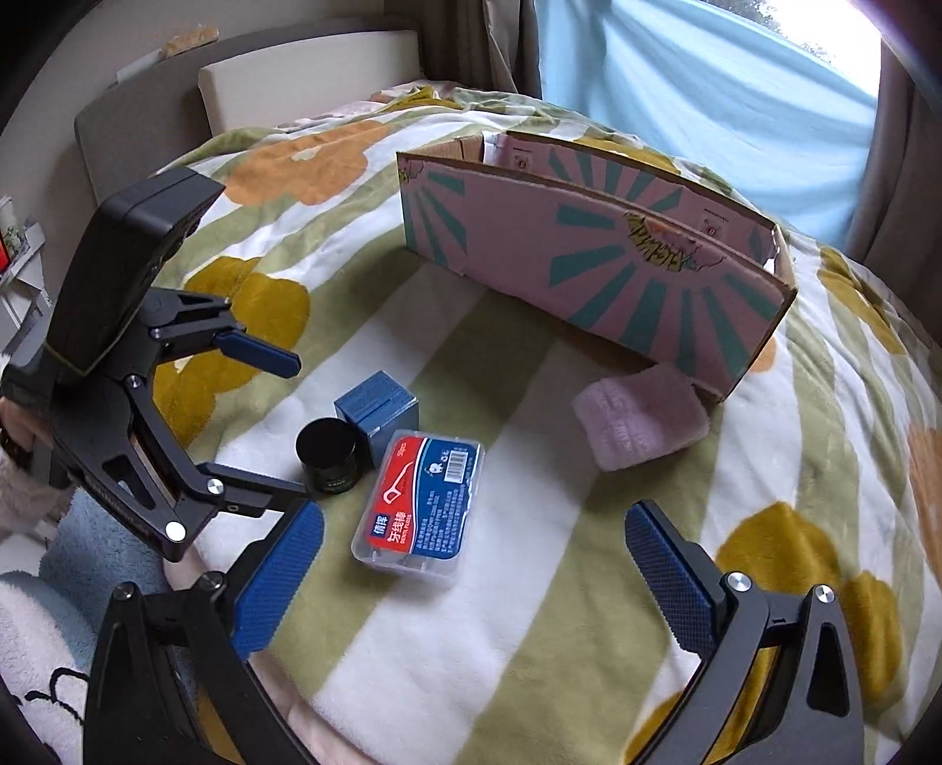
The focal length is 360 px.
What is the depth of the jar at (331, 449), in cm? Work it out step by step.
Actual size ≈ 4.3 cm
Endpoints: (320, 418), (347, 490)
Size in the image = √((347 - 320)² + (490 - 418)²) = 77 px
Depth = focal length · actual size / size in the image = 360 · 4.3 / 77 = 20.1 cm
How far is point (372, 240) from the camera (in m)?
0.332
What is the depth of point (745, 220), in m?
0.227
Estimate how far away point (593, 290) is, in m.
0.224
